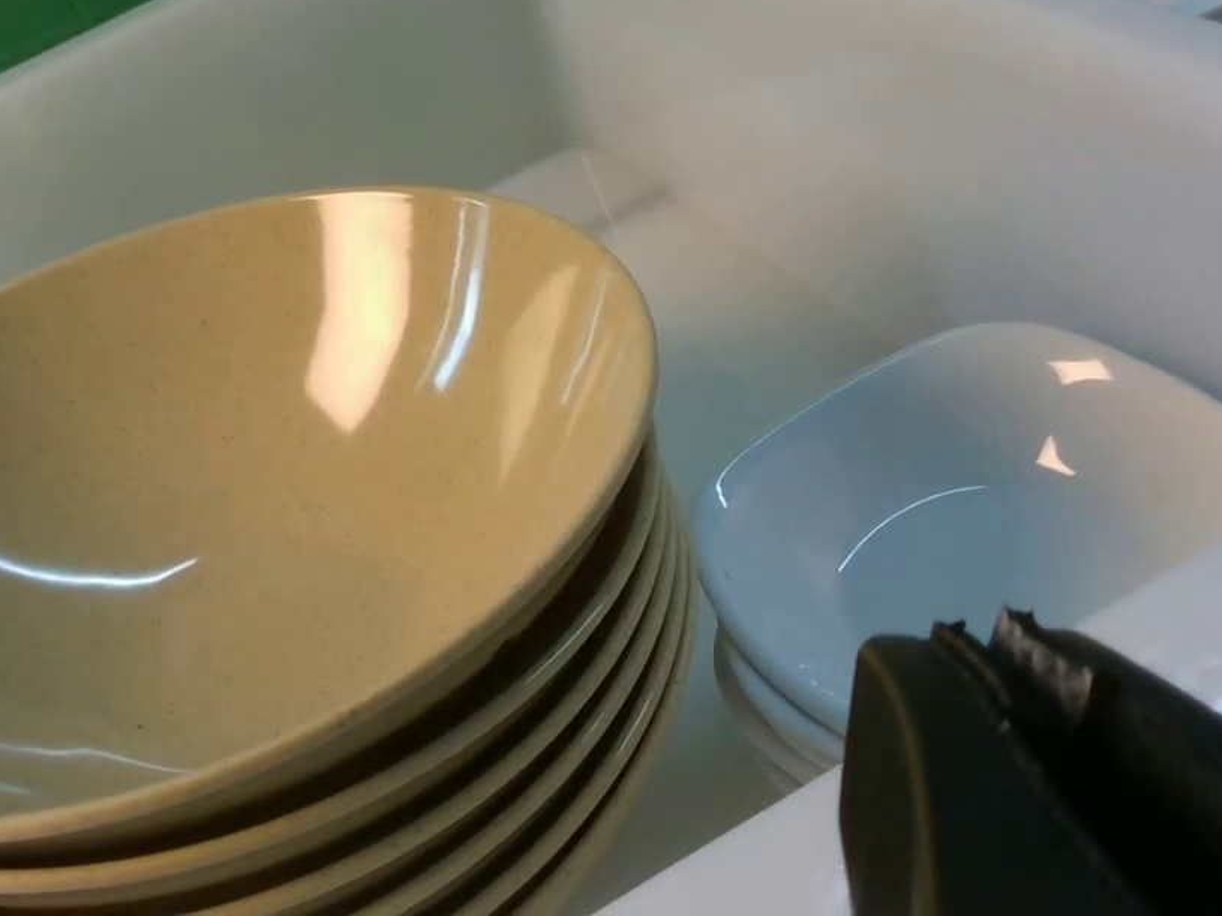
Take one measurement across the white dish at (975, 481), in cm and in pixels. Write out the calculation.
Real span ~ 13.0 cm
Edge pixels: (730, 635), (1179, 377)
Span in the image = sqrt((1179 - 730)**2 + (635 - 377)**2) = 518 px
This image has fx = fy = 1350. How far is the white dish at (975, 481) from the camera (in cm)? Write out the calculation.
Depth = focal length * real span / span in the image = 1350 * 13.0 / 518 = 33.9 cm
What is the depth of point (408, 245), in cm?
37.3
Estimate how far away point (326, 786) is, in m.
0.226
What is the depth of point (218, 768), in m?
0.212
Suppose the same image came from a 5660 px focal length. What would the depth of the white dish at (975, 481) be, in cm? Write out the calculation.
Depth = focal length * real span / span in the image = 5660 * 13.0 / 518 = 142.0 cm
